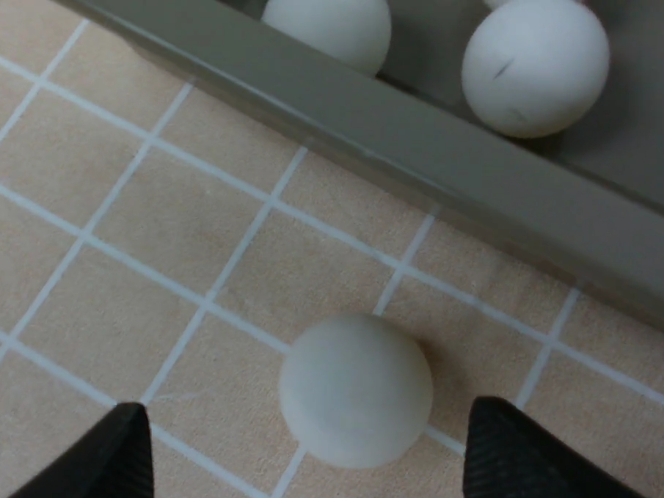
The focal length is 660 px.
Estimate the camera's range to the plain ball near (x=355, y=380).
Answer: 16.0 centimeters
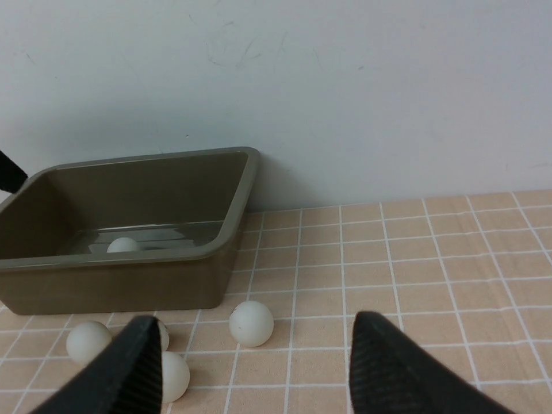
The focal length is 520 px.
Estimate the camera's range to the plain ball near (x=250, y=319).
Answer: 44.8 centimeters
